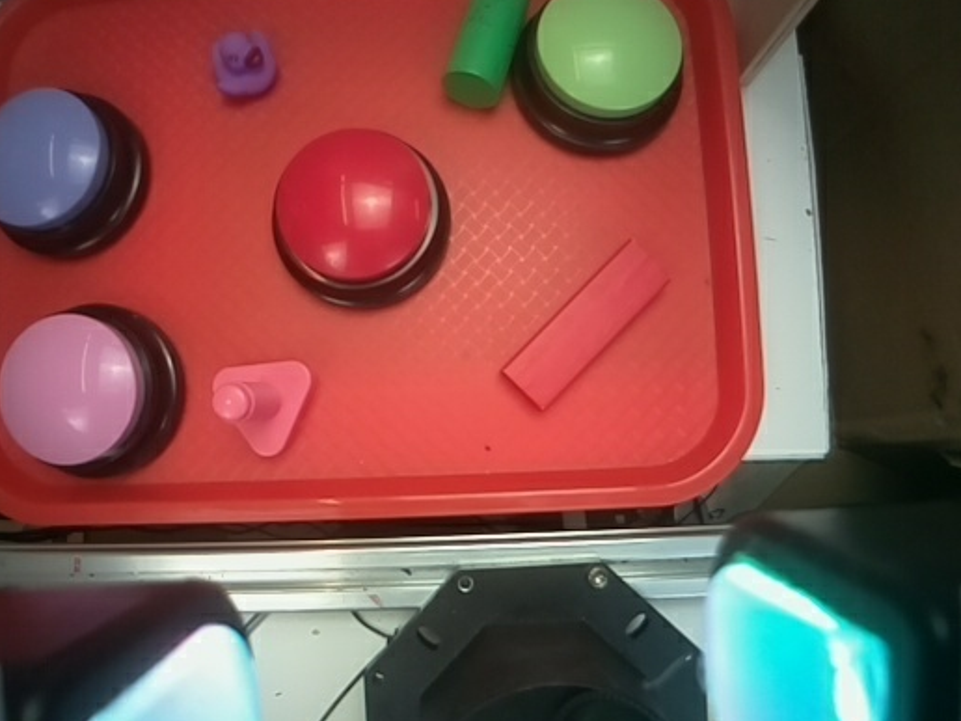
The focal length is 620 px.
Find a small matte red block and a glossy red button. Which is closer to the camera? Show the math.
Small matte red block: at (585, 325), depth ≈ 30.6 cm
Glossy red button: at (358, 215), depth ≈ 27.7 cm
Compare the depths: 27.7 < 30.6
Answer: glossy red button
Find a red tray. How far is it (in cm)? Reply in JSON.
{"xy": [723, 222], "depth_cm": 30.7}
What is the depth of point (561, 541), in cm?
29.0
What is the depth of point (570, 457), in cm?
30.6
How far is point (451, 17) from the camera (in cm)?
32.0
